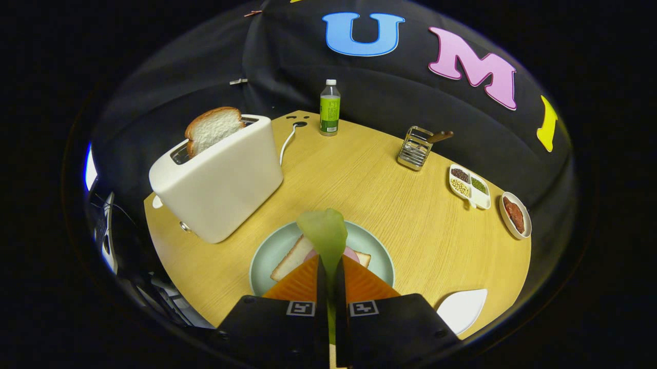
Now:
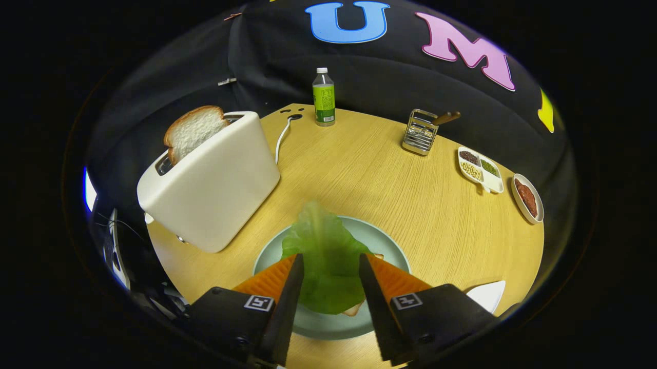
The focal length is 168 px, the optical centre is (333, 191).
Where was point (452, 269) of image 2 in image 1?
[433, 275]
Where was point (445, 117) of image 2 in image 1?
[439, 136]
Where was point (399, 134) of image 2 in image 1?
[396, 149]
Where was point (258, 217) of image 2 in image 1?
[260, 214]
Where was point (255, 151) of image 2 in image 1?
[266, 154]
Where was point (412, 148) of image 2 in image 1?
[407, 163]
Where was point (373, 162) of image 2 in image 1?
[369, 173]
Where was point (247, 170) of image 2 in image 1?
[256, 170]
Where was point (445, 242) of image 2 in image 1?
[429, 249]
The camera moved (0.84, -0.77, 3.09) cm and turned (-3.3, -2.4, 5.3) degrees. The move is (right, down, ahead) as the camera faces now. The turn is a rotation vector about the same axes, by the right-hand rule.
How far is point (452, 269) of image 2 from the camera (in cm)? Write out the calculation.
In image 1: (433, 275)
Lens distortion: too large to triangulate
Depth ≈ 18.5 cm
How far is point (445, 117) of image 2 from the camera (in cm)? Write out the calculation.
In image 1: (439, 136)
Lens distortion: too large to triangulate
Depth ≈ 24.7 cm
